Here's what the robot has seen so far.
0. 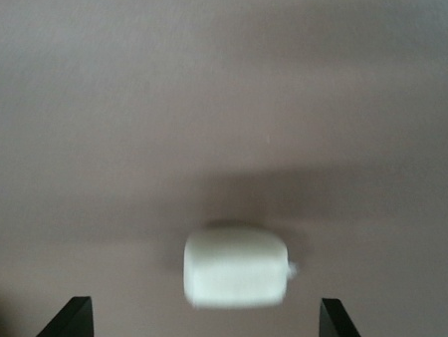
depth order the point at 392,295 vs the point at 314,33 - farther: The point at 392,295
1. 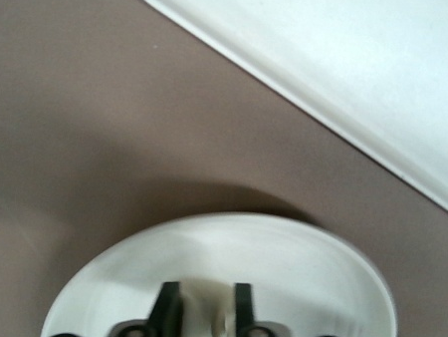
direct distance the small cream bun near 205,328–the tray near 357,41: 5.4 inches
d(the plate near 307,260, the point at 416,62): 4.1 inches
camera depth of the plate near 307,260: 7.3 inches
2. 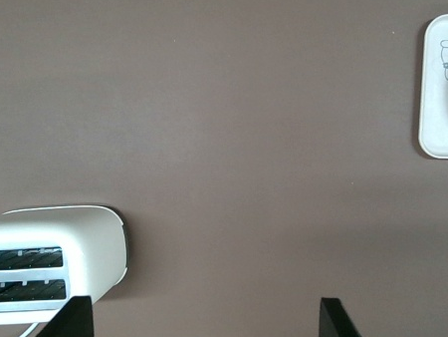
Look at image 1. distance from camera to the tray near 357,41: 6.6 inches
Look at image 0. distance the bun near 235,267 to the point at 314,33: 5.5 inches
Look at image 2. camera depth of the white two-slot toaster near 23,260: 20.8 inches
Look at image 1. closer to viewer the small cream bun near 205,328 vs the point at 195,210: The small cream bun near 205,328
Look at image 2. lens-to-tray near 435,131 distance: 23.5 inches
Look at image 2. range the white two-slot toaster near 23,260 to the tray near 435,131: 25.1 inches
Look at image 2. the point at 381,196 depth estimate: 23.9 inches
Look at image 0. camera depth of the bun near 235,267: 8.7 inches
